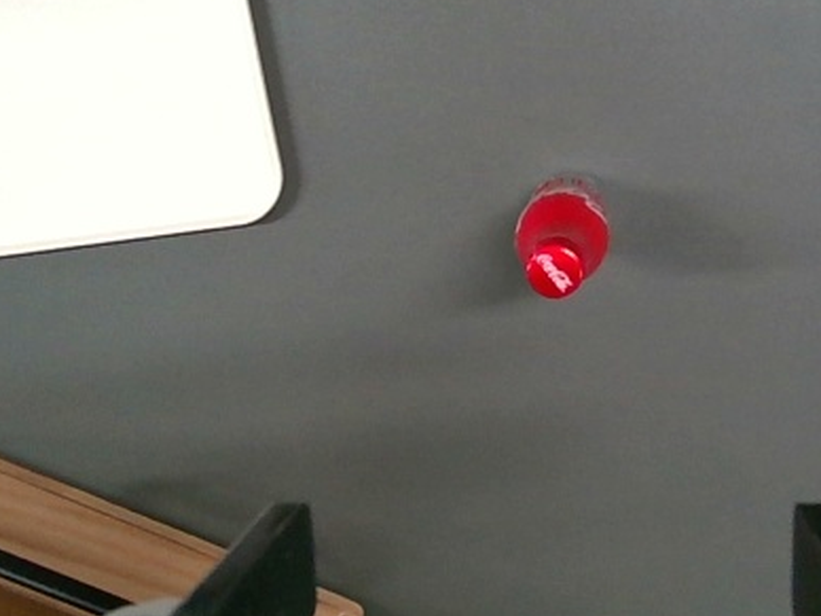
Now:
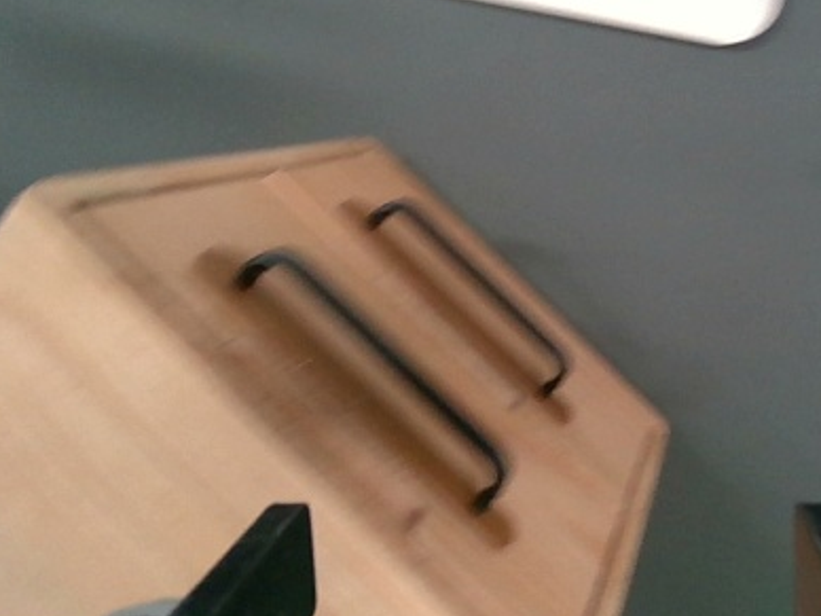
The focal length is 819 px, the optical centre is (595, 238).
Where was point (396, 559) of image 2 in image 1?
out of view
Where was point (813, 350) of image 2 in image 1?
[470, 481]
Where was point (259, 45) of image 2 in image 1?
out of view
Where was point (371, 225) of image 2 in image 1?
out of view
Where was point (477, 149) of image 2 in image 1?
[56, 405]
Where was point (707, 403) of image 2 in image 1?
[394, 569]
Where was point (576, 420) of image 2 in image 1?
out of view
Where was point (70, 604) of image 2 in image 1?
out of view
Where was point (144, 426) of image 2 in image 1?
out of view
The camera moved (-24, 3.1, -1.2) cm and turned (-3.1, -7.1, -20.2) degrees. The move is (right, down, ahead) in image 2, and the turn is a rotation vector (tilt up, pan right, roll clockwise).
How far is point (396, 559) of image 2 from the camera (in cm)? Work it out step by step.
In image 1: out of view, so can't triangulate
Estimated depth ≈ 34.9 cm
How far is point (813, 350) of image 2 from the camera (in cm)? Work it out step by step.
In image 1: (470, 481)
Lens distortion: small
Without the rotation = (470, 481) rotated by (3.1, 7.1, 20.2) degrees = (505, 392)
Parallax in x = 505 − 813 = -308 px
Pixels from centre = 505 − 595 = -90 px
Depth = (focal length × move right − pixels from centre × move ahead) / parallax = (819 × (-24) − (-90) × (-1.2)) / (-308) = (-19656 − 108) / (-308) = -19764 / (-308) = 64.2 cm
